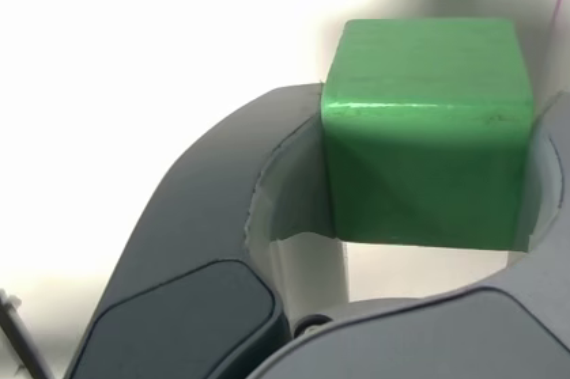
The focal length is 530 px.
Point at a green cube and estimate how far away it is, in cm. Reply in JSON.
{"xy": [429, 132], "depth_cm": 9.9}
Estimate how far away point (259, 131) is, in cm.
10.1
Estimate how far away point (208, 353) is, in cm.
6.3
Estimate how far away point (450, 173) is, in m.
0.103
